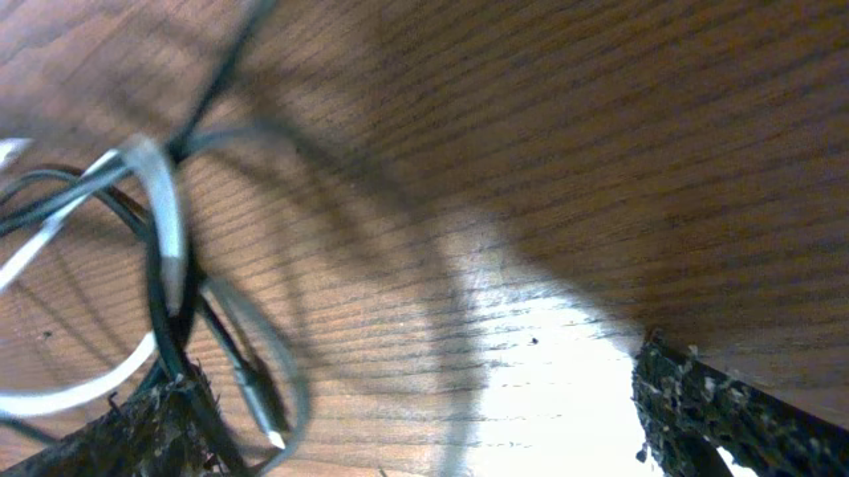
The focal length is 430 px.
- How deep is the white strip at [21, 404] relative to the fingertips, in the gripper's pointing direction?
- 4.8 inches
- Sideways adjustment for the white strip at [21, 404]?
- 9.6 inches left
- Would you say the end effector should go up or down, in its camera view, to point directly at the white strip at [21, 404]?
- Down
